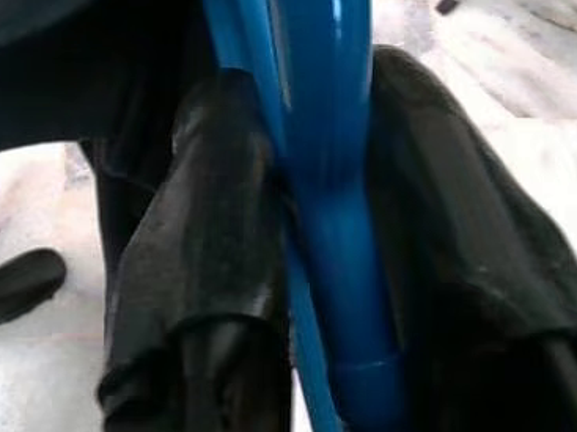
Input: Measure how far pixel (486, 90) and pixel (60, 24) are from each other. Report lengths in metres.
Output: About 0.981 metres.
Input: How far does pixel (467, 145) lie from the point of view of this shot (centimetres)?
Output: Close to 7.1 centimetres.
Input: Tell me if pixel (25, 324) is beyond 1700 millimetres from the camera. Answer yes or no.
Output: No.
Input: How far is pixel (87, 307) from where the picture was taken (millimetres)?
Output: It's 789 millimetres away.
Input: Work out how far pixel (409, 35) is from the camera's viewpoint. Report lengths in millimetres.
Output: Roughly 1032 millimetres from the viewpoint.
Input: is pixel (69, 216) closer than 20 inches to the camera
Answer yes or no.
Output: No.
